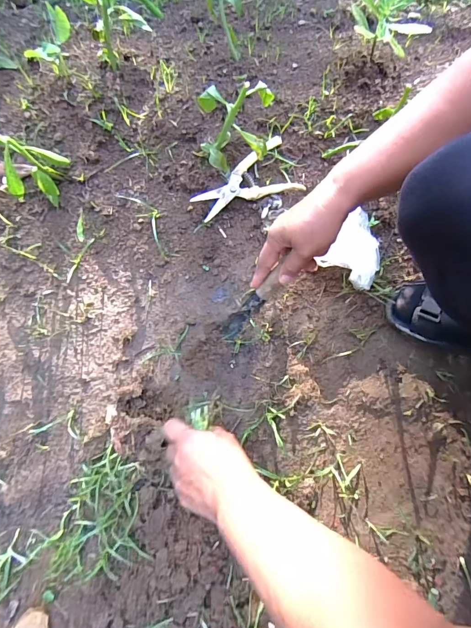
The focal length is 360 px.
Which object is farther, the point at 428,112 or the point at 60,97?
the point at 60,97

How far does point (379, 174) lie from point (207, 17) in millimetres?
685

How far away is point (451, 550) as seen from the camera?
1.750 feet

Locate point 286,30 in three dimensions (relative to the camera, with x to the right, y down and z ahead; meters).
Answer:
(0.115, -0.654, 0.698)

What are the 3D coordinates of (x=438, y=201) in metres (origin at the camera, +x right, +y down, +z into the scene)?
(0.142, -0.080, 0.228)

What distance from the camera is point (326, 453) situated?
1.843 feet

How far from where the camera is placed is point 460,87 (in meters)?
0.265

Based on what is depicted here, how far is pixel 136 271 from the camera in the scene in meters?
0.605

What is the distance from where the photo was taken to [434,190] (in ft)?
0.760

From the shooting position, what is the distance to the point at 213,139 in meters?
0.547

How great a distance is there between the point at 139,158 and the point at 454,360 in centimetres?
61.0

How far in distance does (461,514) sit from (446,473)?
5.0 cm

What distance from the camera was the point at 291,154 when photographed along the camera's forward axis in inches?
22.28

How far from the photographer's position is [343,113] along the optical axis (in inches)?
21.78

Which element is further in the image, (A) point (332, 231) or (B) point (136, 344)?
(B) point (136, 344)

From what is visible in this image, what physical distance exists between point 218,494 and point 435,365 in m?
0.375

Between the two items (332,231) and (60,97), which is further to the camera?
(60,97)

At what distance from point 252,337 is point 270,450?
0.161m

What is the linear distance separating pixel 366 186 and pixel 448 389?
377 millimetres

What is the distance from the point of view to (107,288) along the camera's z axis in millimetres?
603

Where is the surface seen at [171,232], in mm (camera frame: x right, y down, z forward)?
(-107, -145, 598)
